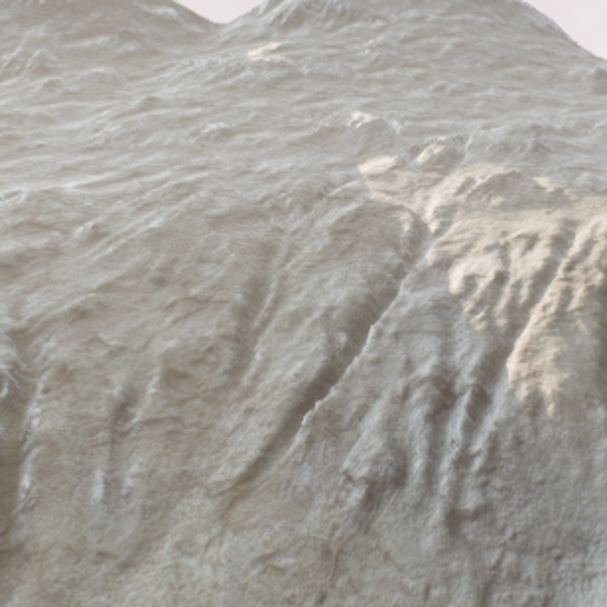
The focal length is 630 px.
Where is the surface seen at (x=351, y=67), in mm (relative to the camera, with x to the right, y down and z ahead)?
(6073, -29737, 75032)

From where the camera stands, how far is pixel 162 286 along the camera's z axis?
111ft

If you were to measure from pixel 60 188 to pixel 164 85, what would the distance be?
34691 millimetres

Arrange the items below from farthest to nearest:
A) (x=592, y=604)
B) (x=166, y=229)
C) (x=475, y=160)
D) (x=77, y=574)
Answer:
(x=475, y=160)
(x=166, y=229)
(x=77, y=574)
(x=592, y=604)

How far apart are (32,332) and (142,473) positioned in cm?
1013

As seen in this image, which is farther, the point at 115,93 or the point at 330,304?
the point at 115,93

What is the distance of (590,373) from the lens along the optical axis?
25.1 meters

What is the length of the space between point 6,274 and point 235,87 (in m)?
42.6

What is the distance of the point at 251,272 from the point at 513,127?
29.5 m

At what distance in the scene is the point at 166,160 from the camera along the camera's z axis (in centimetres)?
5086

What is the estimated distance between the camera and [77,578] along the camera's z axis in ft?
69.4

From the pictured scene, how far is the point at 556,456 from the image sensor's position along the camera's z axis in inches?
877

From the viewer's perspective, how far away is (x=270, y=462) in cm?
2423

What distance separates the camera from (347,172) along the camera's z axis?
47393mm

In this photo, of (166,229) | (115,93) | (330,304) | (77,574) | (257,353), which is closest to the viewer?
(77,574)

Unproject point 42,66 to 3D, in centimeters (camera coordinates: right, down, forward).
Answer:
(-3284, -3039, 7882)

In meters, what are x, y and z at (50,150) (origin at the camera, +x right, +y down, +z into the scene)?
(-21.85, -13.67, 55.59)

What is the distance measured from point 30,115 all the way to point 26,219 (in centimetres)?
2971

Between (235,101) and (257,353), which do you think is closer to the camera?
(257,353)

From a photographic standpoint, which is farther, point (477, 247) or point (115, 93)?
point (115, 93)

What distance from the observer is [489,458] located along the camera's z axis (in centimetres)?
2255

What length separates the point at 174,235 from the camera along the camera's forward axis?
3744 centimetres

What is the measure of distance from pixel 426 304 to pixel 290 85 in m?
47.6
